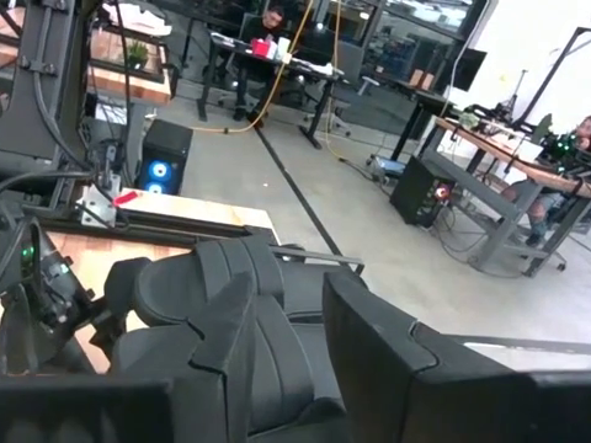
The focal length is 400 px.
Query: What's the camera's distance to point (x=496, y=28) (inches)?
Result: 173 in.
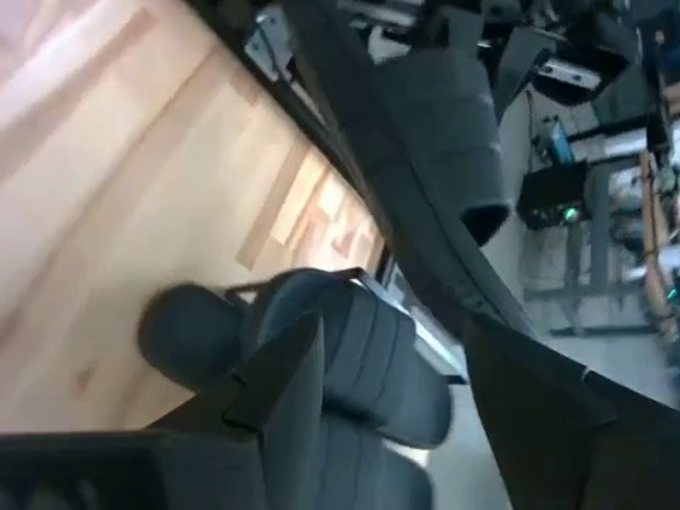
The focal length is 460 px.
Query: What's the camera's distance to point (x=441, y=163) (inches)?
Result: 7 in.
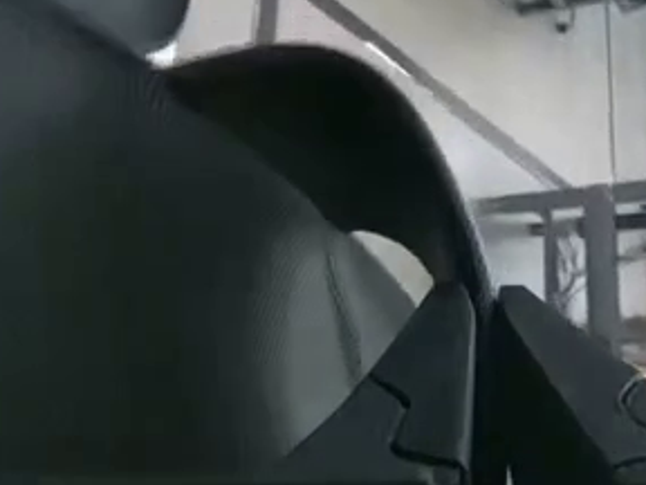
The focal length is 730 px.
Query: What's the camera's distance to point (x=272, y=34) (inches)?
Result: 79 in.
